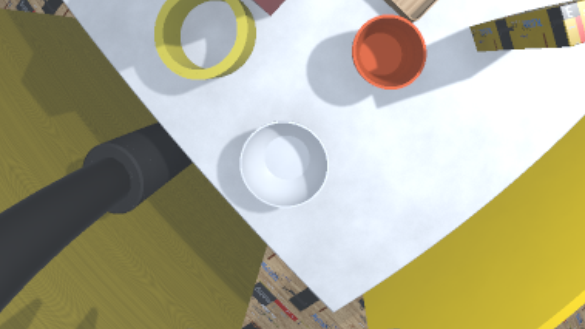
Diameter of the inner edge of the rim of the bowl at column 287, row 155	8.6 cm
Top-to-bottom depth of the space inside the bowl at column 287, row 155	3.3 cm
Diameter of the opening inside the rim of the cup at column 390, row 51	6.3 cm
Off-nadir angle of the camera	15 degrees
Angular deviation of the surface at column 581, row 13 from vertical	90 degrees
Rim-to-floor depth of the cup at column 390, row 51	5.3 cm
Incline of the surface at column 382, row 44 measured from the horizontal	0 degrees
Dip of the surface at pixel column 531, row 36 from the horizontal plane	90 degrees
